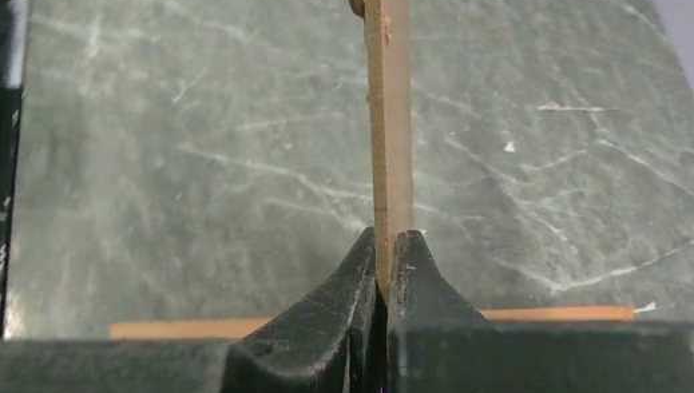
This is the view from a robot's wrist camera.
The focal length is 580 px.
* **camera depth of the surface at [106, 186] (meters):** 0.491
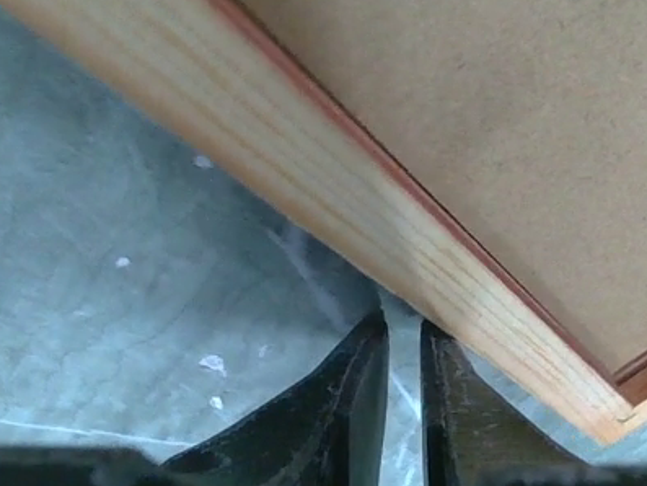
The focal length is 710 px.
* **camera depth of the surface at [61, 114] (meters):** 0.100
